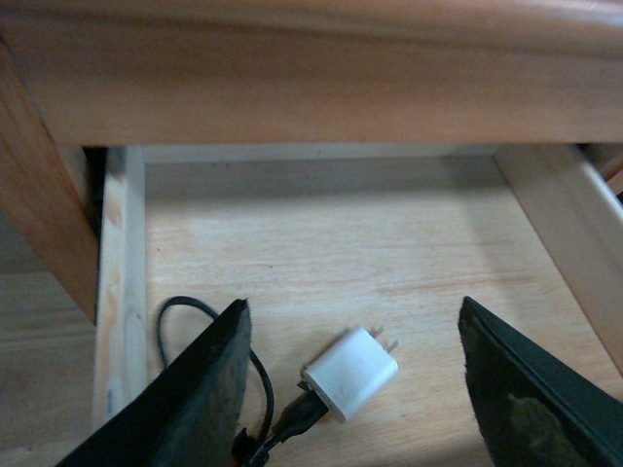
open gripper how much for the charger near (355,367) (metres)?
About 0.053 meters.
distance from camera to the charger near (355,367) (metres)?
About 0.243 meters.
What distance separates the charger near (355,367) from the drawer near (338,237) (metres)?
About 0.111 meters.
